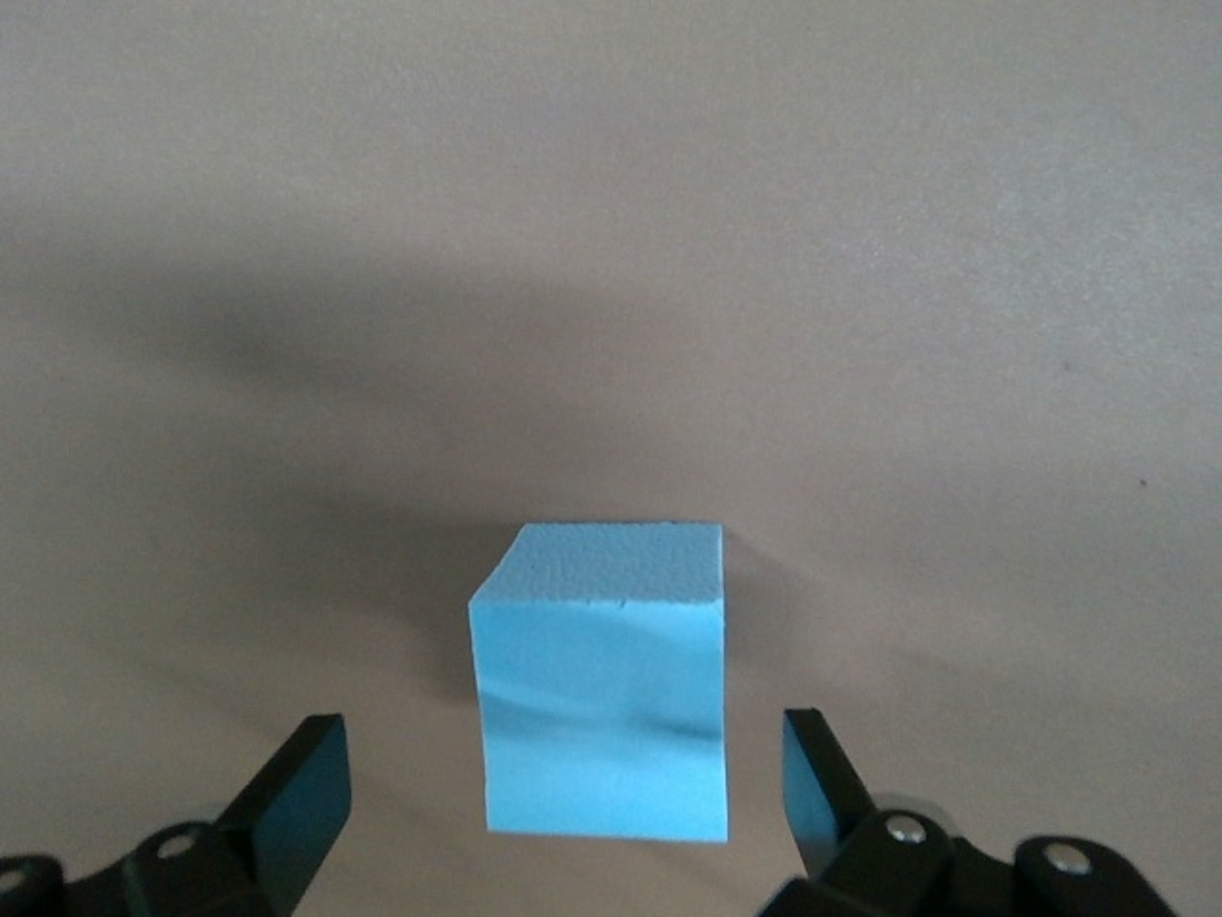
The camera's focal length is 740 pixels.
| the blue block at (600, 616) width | 5.2 cm |
